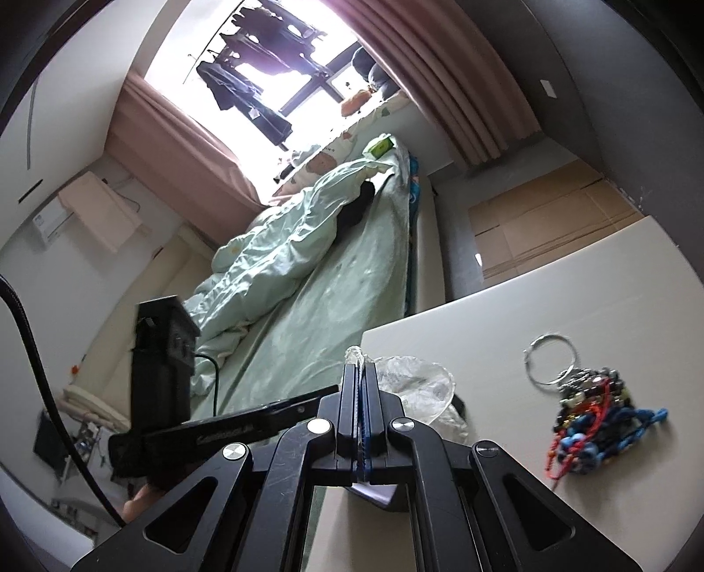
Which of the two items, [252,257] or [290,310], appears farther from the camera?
[252,257]

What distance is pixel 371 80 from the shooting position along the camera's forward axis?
124.8 centimetres

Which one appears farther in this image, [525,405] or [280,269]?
[280,269]

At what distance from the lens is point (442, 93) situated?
1.042 m

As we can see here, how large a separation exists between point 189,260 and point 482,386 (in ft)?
8.578

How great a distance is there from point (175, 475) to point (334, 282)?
1.712ft

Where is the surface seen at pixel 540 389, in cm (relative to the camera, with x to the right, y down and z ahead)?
(15.9, 7.4, 18.6)

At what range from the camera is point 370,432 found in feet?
0.257

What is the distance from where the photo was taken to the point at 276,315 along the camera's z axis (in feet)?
2.400

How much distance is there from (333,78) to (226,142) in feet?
3.836

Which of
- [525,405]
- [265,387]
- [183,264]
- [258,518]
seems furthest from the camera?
[183,264]

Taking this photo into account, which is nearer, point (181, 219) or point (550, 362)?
point (550, 362)

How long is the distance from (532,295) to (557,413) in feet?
0.435

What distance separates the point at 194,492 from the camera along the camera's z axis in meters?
0.049

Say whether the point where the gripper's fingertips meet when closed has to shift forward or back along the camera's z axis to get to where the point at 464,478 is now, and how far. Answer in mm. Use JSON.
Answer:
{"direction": "back", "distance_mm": 68}

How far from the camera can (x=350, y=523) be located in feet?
0.695

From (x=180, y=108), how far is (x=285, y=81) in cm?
107.9

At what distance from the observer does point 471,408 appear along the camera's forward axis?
0.738 feet

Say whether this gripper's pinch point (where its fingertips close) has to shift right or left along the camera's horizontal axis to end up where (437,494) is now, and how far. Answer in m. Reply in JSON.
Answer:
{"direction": "right", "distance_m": 0.018}

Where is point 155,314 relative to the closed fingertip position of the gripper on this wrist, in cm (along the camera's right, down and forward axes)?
(-13.9, -2.8, 2.0)

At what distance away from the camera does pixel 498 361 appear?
0.235 m

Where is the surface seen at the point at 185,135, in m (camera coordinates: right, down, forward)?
(-1.242, -1.225, 1.408)

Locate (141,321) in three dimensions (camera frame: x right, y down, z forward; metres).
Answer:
(-0.148, 0.013, 0.144)

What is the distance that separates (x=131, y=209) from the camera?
1792 millimetres

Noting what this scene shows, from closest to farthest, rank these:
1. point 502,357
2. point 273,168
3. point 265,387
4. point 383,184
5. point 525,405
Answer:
point 525,405
point 502,357
point 265,387
point 383,184
point 273,168

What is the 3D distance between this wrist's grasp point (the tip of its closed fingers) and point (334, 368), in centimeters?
29.2

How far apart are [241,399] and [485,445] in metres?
0.601
